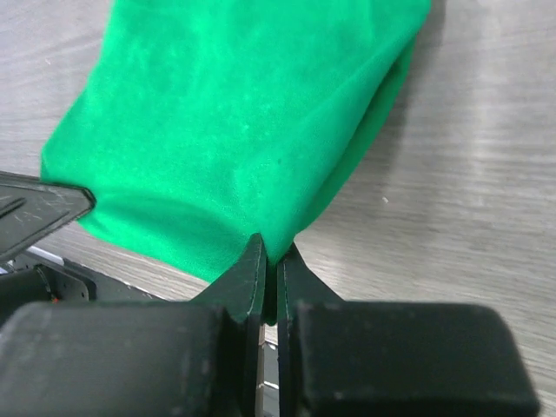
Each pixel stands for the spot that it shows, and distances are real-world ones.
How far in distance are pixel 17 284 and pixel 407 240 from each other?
1.357 ft

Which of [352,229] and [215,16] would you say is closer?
[352,229]

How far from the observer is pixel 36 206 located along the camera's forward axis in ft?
0.67

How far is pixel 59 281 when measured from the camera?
38.5cm

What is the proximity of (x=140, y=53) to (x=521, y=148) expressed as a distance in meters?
0.24

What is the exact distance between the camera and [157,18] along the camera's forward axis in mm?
238

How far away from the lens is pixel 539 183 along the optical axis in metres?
0.14

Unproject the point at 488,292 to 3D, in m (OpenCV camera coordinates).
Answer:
(0.095, 0.038, 0.153)

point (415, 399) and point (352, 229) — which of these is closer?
point (415, 399)

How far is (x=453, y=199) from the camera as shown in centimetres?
15.6

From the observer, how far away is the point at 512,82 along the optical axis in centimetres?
13.8

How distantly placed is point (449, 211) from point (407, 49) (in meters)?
0.08

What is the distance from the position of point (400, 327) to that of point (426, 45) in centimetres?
15.8

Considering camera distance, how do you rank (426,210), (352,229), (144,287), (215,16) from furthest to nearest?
(144,287) > (215,16) > (352,229) > (426,210)

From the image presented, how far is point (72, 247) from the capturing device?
0.38 meters

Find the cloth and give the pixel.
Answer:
(243, 130)

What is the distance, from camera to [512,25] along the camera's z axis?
13.5 centimetres

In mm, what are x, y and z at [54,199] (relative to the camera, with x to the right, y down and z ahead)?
(-138, -5, 206)
